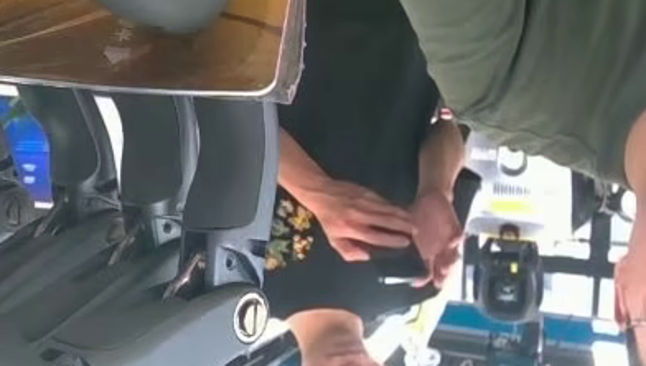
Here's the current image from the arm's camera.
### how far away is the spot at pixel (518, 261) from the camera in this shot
Approximately 200.9 centimeters

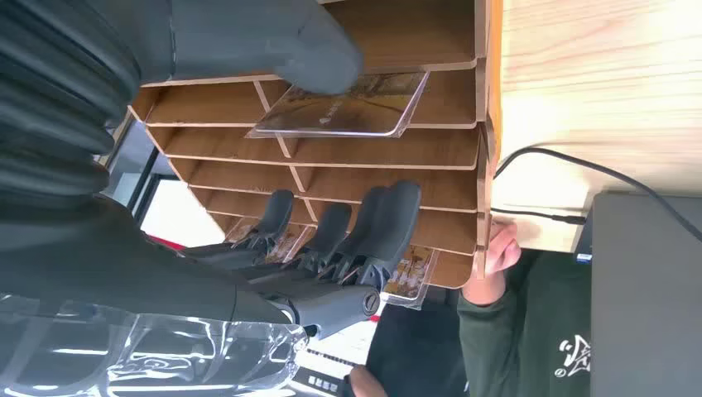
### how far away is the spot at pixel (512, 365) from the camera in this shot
Approximately 60.6 centimeters

